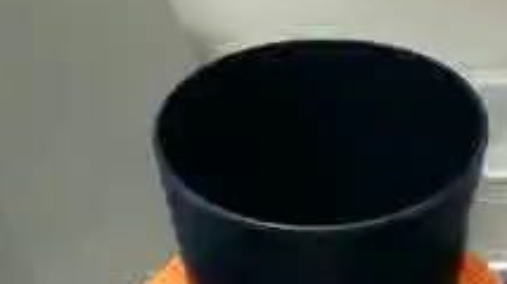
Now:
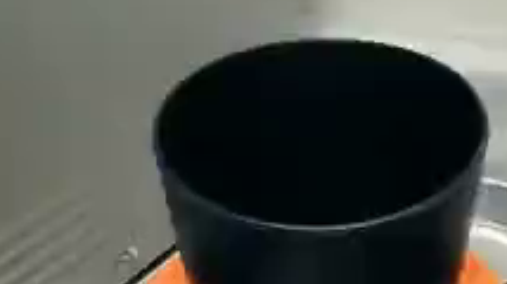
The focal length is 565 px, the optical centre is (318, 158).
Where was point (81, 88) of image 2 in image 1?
[95, 190]
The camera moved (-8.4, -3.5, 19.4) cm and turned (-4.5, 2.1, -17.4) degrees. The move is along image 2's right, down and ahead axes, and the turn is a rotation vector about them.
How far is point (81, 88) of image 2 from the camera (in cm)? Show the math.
Same point in image 1: (95, 190)
Lens distortion: small
With the camera's turn undone = (95, 190) rotated by (4.5, -2.1, 17.4) degrees = (78, 74)
Parallax in y = 74 - 88 = -14 px
Pixels from centre = 74 - 158 = -84 px
Depth = (focal length * move down - pixels from centre * move ahead) / parallax = (565 * (-3.5) - (-84) * 19.4) / (-14) = (-1977.5 - (-1629.6)) / (-14) = -347.9 / (-14) = 24.8 cm
